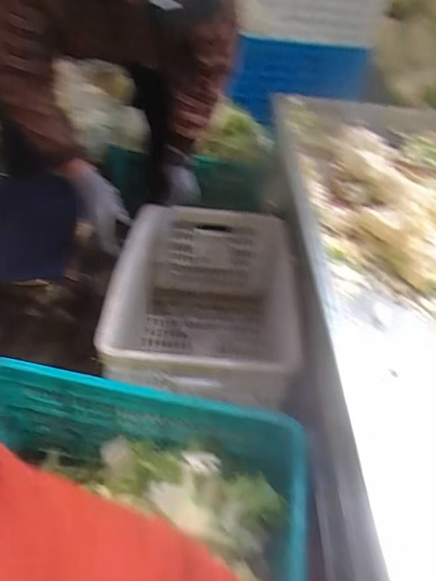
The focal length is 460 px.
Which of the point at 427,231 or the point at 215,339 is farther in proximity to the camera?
the point at 215,339

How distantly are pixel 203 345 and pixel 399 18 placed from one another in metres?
1.360

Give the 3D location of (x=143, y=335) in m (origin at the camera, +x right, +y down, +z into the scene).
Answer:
(-0.187, 0.114, 1.146)

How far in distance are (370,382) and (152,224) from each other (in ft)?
2.303

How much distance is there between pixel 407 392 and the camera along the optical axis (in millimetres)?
635

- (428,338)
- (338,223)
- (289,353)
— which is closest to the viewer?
(428,338)

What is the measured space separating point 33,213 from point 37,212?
1.6 centimetres

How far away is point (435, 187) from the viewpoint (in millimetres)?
997

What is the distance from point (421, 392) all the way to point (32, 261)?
0.939 m

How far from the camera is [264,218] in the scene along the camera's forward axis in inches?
44.83

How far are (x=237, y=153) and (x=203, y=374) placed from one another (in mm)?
885

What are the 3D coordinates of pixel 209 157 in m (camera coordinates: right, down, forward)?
(-0.025, -0.400, 1.372)

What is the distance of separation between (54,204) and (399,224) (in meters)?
0.757

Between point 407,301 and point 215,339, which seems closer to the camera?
point 407,301

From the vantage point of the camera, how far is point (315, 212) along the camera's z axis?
0.888 m

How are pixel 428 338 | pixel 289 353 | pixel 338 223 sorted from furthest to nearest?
pixel 289 353 → pixel 338 223 → pixel 428 338

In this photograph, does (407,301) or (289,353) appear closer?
(407,301)

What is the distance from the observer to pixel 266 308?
4.037 ft

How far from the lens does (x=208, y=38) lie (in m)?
0.829

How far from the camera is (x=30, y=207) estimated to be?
43.81 inches

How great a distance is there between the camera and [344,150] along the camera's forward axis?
1.065m

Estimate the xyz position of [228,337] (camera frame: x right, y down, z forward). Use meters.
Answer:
(0.028, 0.119, 1.165)

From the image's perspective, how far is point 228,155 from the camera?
1441 millimetres
